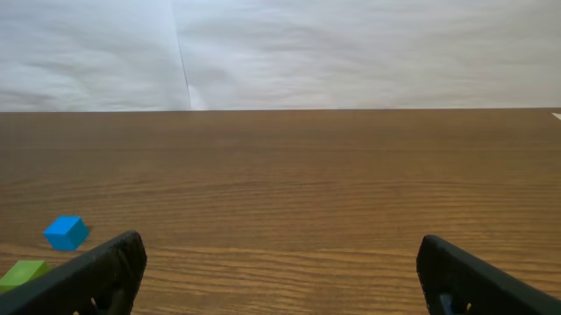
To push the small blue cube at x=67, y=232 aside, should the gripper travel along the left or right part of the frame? left
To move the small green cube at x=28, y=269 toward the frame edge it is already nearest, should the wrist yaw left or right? right
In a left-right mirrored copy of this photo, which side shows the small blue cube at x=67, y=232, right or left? right
